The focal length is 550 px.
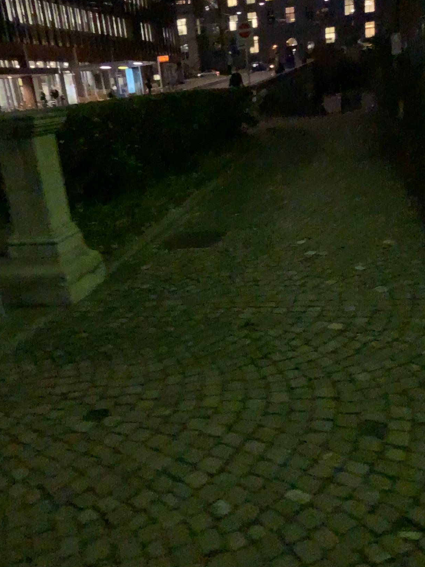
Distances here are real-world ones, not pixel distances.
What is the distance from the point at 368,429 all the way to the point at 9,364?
2.20m

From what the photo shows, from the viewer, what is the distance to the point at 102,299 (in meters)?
4.31

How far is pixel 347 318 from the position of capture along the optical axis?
3427 mm

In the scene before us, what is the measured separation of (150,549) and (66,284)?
284cm

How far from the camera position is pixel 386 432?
90.7 inches

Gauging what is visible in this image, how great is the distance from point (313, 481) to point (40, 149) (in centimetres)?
319

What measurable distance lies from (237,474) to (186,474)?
0.21m

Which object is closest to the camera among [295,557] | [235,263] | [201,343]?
[295,557]

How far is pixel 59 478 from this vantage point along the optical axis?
2283mm

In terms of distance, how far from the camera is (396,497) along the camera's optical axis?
193 centimetres

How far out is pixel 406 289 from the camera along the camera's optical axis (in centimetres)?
375

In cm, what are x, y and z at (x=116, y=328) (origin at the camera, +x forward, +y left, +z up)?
(376, 66, -31)

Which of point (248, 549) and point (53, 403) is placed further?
point (53, 403)

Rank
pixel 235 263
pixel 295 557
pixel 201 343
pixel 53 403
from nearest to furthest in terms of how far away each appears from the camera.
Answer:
1. pixel 295 557
2. pixel 53 403
3. pixel 201 343
4. pixel 235 263

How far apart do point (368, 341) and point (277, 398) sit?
758 millimetres

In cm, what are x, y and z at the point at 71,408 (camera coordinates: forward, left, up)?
(283, 72, -65)

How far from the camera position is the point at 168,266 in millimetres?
4940

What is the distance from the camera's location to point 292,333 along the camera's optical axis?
3.30 metres

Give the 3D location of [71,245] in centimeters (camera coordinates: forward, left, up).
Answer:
(446, 114, 31)

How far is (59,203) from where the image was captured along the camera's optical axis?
171 inches

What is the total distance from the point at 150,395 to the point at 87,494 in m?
0.74

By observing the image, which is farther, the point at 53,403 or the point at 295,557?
the point at 53,403
